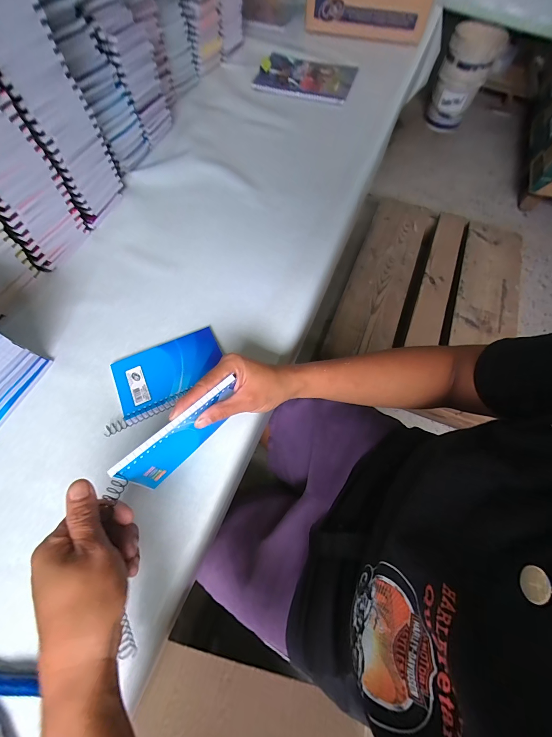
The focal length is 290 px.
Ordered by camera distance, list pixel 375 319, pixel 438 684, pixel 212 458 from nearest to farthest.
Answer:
pixel 438 684 → pixel 212 458 → pixel 375 319

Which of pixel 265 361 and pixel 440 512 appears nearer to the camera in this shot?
pixel 440 512

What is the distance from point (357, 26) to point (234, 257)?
2.584ft

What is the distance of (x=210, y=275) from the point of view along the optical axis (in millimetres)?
435

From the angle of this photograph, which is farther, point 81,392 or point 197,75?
point 197,75

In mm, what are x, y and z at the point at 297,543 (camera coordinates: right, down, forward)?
(28, 225, 374)

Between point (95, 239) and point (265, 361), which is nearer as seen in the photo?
point (265, 361)

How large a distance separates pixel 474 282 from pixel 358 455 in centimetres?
120.0

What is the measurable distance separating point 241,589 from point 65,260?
534mm

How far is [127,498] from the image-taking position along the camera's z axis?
29.2cm

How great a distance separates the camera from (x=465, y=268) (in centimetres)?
127.2

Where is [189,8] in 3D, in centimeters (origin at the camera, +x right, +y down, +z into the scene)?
(-16.8, -70.5, 56.9)

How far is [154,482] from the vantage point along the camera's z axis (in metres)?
0.297

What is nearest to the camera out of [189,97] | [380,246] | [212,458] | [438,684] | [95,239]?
[438,684]

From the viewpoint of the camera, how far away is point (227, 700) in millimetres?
376

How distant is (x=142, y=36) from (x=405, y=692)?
2.776 ft

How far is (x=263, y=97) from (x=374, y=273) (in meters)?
0.792

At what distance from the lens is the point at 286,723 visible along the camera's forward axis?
1.202 ft

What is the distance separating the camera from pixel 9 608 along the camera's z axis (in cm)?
26.2

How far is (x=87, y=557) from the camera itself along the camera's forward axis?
0.195 meters

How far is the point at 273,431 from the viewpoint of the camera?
20.35 inches

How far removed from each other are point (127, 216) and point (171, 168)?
144 mm

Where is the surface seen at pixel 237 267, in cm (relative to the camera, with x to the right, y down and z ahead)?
(-5.9, -15.3, 44.1)
